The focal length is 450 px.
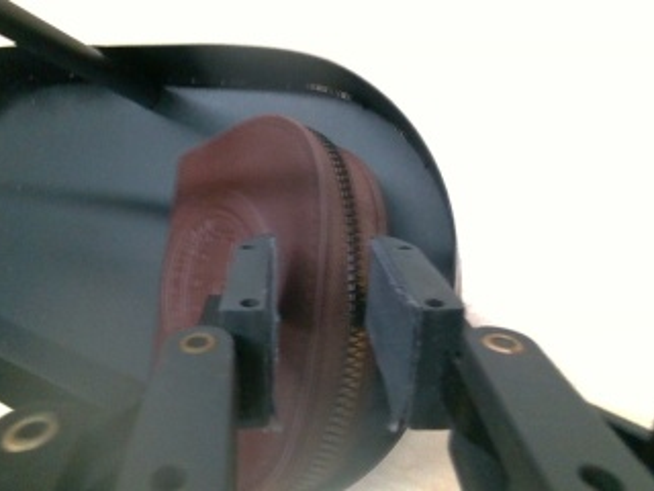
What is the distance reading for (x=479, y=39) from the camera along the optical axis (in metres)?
0.15

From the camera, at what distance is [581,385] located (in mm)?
134

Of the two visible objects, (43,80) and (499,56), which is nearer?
(499,56)

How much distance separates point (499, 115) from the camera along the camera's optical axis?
149 mm

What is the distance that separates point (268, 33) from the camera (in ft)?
0.59

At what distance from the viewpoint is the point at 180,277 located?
0.17m

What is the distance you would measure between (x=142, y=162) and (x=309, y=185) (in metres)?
0.11

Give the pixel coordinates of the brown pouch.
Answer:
(281, 236)

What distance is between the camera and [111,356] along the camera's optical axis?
0.19 m

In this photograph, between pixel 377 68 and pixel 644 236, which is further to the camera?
pixel 377 68

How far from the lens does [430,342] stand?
7.5cm

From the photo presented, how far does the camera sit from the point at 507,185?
0.15 m

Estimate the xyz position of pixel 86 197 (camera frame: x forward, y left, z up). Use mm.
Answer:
(202, 115, 23)

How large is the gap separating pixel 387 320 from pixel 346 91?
0.322 ft

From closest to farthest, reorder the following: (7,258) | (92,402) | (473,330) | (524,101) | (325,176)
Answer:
(473,330) → (325,176) → (524,101) → (92,402) → (7,258)

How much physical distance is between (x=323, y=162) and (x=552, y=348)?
0.09 metres

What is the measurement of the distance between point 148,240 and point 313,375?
11.6cm

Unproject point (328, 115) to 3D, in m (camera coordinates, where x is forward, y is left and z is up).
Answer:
(0.164, 0.000, 0.048)
